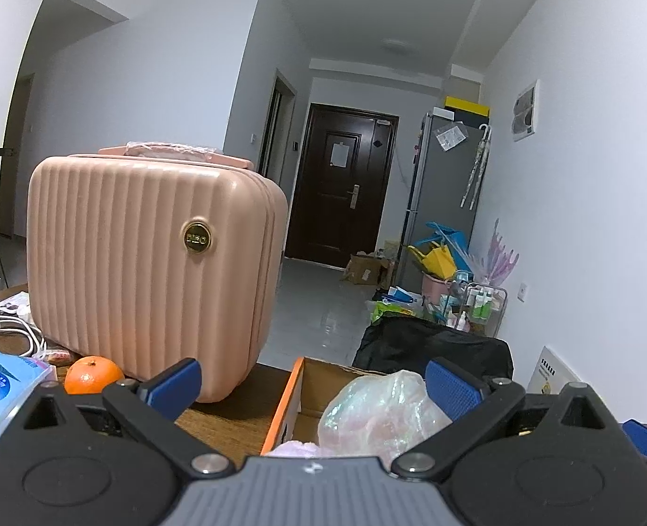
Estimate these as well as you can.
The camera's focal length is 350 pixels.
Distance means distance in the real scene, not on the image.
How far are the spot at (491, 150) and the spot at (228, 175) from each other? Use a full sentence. The distance of the spot at (491, 150) from the spot at (228, 175) is about 2.67 m.
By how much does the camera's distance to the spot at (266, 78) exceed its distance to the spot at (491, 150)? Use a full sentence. Measured from the camera, the spot at (266, 78) sits behind the spot at (491, 150) by 0.39 m.
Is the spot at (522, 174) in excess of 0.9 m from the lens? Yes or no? Yes.
